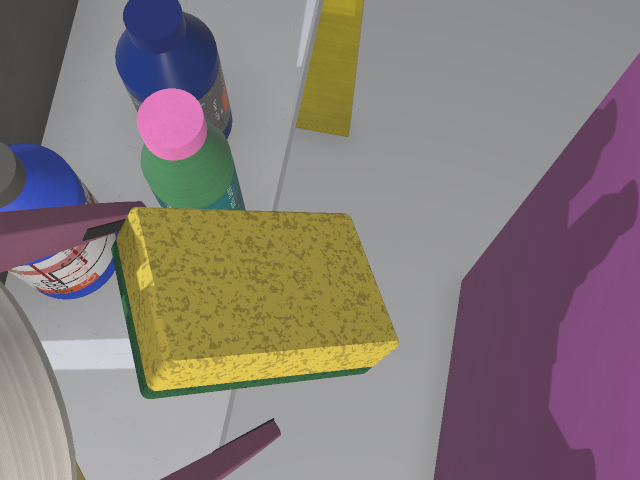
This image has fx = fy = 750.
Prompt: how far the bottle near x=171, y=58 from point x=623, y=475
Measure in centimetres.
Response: 35.8 centimeters.

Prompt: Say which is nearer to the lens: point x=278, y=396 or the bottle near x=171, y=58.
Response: The bottle near x=171, y=58.

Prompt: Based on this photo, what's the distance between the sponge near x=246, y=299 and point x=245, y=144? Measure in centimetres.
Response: 24.5 centimeters.

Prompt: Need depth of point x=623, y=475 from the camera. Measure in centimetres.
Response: 45.2 centimeters.

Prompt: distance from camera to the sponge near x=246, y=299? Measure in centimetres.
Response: 26.3 centimeters.

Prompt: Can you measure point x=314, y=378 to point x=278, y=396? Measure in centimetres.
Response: 91.8 centimeters.

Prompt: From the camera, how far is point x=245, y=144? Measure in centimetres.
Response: 49.2 centimeters.

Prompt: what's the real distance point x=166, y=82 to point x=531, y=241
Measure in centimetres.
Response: 51.3 centimeters.

